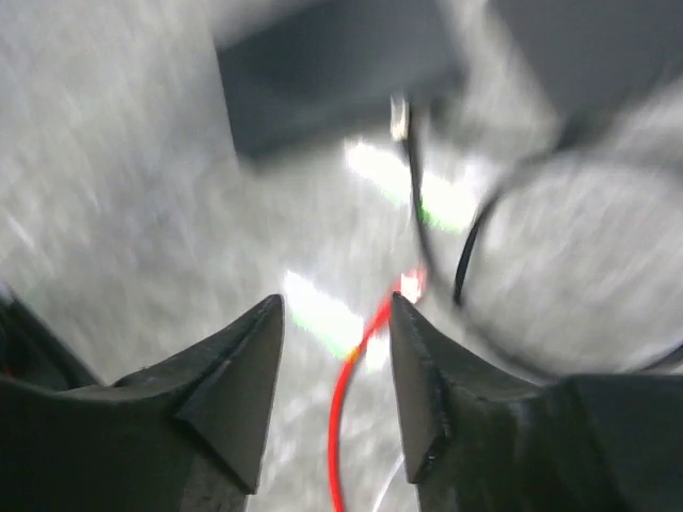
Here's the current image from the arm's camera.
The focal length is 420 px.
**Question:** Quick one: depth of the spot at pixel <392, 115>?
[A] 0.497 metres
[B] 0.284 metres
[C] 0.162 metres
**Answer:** [B]

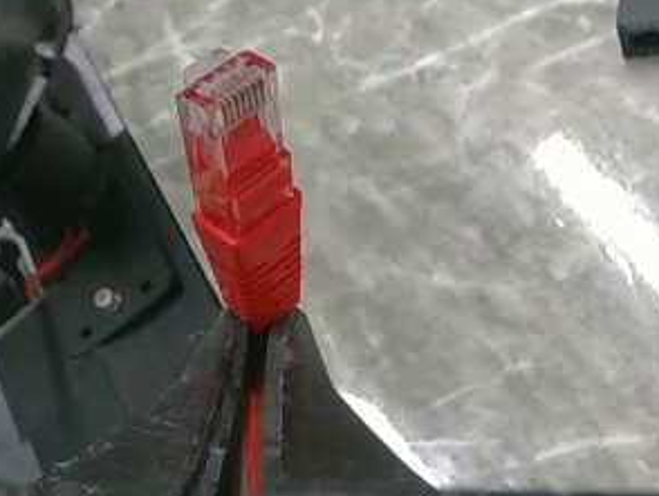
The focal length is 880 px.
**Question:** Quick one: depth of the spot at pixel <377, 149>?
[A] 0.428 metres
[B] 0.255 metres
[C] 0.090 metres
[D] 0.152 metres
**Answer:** [A]

